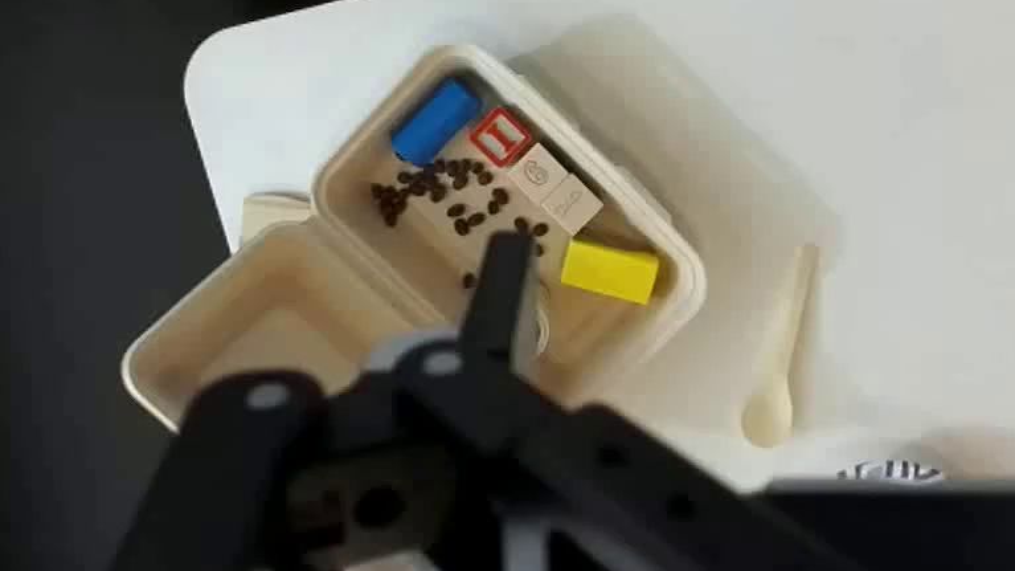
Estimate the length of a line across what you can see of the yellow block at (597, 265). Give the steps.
Real span ≈ 6.0 cm
Edges: (566, 258), (654, 280)
Span in the image = √((654 − 566)² + (280 − 258)²) = 91 px
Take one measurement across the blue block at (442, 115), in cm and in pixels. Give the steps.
Real span ≈ 6.2 cm
Edges: (401, 158), (467, 91)
Span in the image = √((467 − 401)² + (158 − 91)²) = 94 px
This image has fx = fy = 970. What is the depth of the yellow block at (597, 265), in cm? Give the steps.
Distance from the camera = focal length × real span ÷ span in the image = 970 × 6.0 ÷ 91 = 64.0 cm
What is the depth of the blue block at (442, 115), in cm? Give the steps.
Distance from the camera = focal length × real span ÷ span in the image = 970 × 6.2 ÷ 94 = 64.0 cm
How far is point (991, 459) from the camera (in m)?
0.69
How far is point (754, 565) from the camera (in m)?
0.07
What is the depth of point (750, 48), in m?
0.65
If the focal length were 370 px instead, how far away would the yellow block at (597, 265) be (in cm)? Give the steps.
Distance from the camera = focal length × real span ÷ span in the image = 370 × 6.0 ÷ 91 = 24.4 cm
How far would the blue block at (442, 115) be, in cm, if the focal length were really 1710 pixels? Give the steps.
Distance from the camera = focal length × real span ÷ span in the image = 1710 × 6.2 ÷ 94 = 112.8 cm
